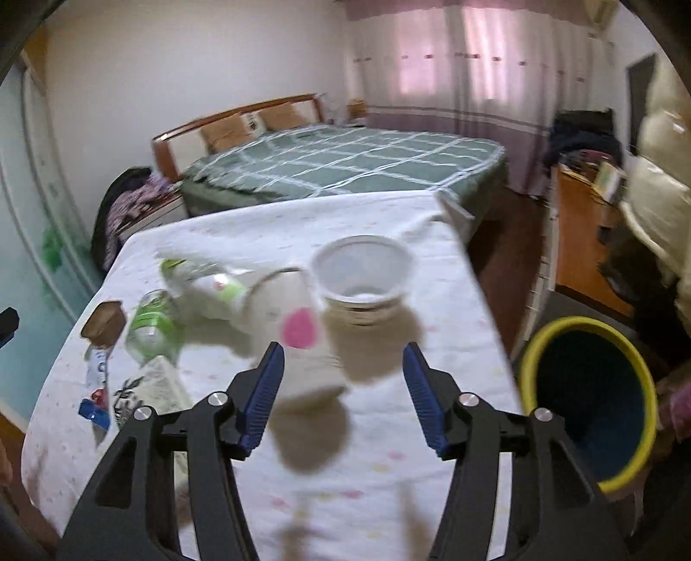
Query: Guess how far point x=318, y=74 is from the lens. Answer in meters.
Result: About 2.529 meters
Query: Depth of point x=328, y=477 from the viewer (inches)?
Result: About 5.5 inches
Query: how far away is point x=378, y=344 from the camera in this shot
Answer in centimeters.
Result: About 22.1 centimeters
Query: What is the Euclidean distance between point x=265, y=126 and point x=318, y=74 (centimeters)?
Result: About 113.6 centimeters
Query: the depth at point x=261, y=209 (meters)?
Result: About 0.419 meters
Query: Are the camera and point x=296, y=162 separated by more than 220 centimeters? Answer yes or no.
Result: No
